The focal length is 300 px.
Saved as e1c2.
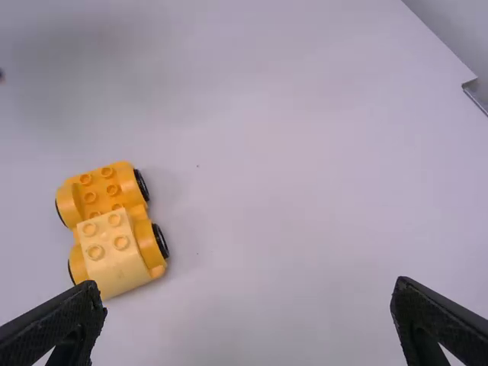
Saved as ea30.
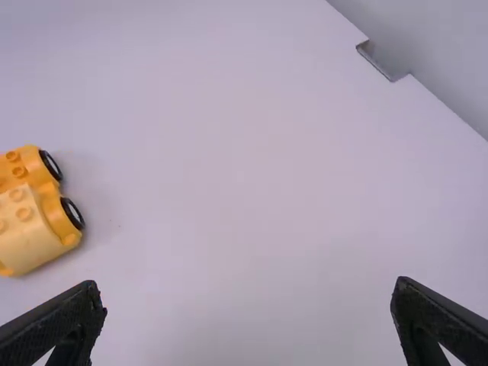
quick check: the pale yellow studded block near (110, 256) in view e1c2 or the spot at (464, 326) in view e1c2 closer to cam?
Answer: It's the spot at (464, 326) in view e1c2.
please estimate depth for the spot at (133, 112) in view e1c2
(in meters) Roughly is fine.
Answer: Roughly 0.28m from the viewpoint.
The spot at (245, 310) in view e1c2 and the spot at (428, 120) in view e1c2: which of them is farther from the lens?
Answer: The spot at (428, 120) in view e1c2 lies farther out.
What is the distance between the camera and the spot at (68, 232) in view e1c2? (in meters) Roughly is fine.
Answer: 0.23m from the camera.
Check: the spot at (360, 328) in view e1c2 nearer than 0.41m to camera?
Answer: Yep.
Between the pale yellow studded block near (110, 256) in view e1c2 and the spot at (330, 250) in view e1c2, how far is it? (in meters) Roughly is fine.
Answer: Somewhere around 0.16m.
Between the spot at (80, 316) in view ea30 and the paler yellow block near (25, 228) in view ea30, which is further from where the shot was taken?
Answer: the paler yellow block near (25, 228) in view ea30
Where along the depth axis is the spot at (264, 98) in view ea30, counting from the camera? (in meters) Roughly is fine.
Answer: About 0.31m.
